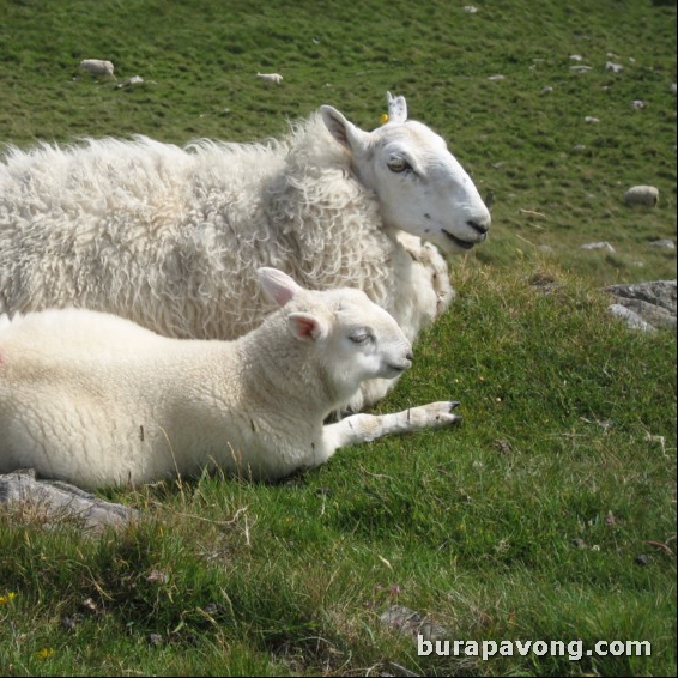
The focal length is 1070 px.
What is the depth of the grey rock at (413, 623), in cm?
394.3
